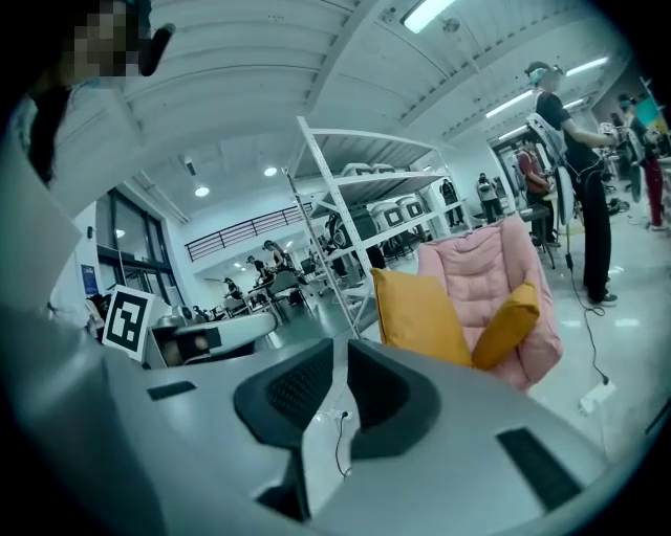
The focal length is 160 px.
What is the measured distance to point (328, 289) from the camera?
11.937 feet

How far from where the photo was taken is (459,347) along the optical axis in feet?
1.598

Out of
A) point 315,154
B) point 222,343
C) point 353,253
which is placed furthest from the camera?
point 353,253

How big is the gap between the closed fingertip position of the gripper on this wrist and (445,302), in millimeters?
700

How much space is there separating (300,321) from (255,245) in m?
4.246

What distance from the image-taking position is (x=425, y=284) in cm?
66.3

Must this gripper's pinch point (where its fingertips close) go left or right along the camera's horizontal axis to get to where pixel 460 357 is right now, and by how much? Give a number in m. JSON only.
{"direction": "right", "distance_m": 0.461}

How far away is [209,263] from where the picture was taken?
4729 millimetres

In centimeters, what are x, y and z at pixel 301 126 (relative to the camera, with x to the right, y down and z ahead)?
(-25.8, -91.0, 83.0)

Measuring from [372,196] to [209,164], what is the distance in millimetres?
4844

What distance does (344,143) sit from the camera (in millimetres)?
1146

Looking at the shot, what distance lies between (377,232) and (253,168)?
5404mm

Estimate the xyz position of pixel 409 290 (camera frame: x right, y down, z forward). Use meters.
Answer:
(0.278, 0.107, 0.607)

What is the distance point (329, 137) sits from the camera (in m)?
0.999

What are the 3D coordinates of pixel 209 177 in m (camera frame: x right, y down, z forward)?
(-4.076, -2.697, 3.704)

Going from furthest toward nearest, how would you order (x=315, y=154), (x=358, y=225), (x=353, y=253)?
(x=353, y=253)
(x=358, y=225)
(x=315, y=154)

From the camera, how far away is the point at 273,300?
100.17 inches

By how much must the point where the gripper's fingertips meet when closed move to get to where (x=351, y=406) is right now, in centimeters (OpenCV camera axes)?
(8.5, 95.2, 78.4)

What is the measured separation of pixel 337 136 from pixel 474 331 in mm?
1538

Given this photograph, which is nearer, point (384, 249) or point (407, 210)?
point (407, 210)

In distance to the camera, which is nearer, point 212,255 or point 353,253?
point 353,253

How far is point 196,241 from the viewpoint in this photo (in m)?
4.615

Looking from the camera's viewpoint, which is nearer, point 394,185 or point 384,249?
point 394,185

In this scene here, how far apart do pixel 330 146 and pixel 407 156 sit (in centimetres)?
129.3

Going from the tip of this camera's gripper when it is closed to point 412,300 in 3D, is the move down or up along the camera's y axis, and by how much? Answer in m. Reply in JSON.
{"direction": "down", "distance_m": 0.090}

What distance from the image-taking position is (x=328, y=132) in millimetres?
924
